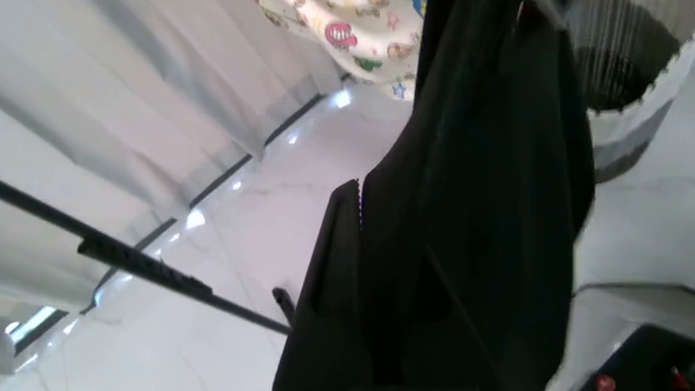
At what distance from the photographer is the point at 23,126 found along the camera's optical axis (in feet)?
3.65

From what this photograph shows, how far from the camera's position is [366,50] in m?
0.61

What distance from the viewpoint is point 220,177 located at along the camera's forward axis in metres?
1.60

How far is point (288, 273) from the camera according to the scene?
1.30 meters

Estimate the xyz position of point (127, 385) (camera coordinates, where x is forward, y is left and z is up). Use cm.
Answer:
(129.1, 75.1, -65.1)

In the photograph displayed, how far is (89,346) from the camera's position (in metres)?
1.44

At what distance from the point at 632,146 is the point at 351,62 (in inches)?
26.82

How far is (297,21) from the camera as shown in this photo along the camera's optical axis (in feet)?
2.17

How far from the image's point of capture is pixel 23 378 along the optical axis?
1.48 metres

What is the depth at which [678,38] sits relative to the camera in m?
0.83

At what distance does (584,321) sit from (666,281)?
34.6 cm

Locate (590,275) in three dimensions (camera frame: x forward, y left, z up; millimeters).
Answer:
(976, -591, -194)

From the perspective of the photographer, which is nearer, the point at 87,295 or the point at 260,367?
the point at 260,367

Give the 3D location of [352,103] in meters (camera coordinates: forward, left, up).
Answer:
(1.579, -0.019, 0.362)

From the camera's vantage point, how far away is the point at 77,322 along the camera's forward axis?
1.52 metres

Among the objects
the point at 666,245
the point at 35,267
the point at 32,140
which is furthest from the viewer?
the point at 35,267

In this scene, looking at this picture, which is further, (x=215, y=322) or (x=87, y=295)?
(x=87, y=295)

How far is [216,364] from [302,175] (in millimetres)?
713

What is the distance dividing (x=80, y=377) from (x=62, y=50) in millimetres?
1133

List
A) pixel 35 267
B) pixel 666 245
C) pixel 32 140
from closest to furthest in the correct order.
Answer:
1. pixel 666 245
2. pixel 32 140
3. pixel 35 267

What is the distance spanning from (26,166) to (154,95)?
0.45m

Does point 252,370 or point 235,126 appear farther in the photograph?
point 235,126

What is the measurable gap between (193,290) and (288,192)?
761 millimetres
